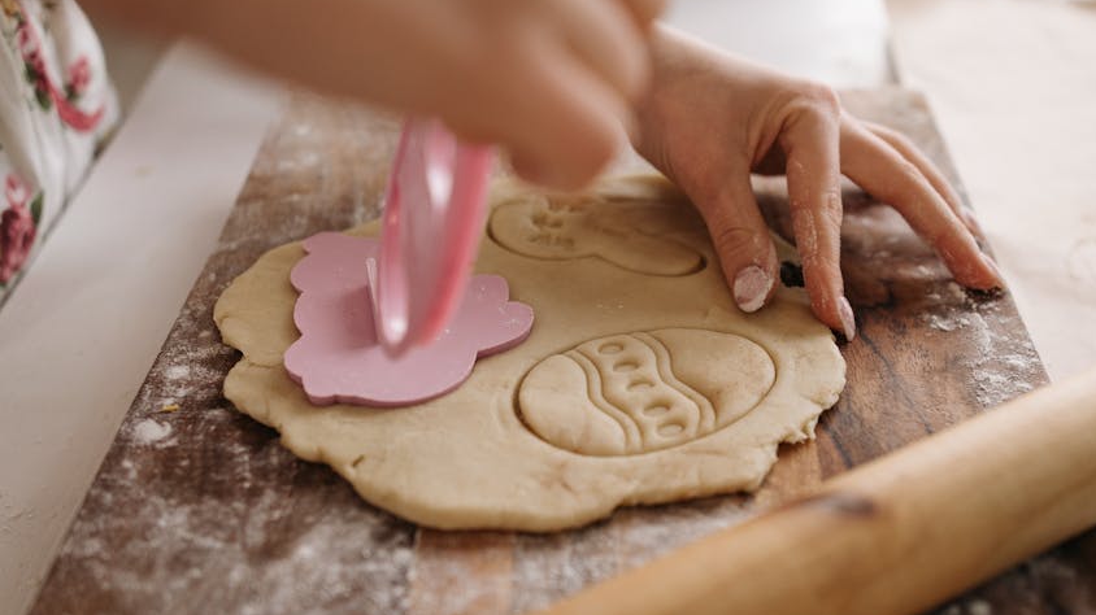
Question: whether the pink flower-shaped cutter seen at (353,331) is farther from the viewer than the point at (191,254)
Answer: nope

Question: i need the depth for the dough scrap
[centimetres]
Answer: Around 55.3 centimetres.

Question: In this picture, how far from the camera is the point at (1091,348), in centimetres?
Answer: Roughly 63.4 centimetres.

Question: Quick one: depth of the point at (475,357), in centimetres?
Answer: Approximately 56.5 centimetres.

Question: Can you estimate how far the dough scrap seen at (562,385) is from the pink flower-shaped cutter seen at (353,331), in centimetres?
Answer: It's about 7.5 centimetres.

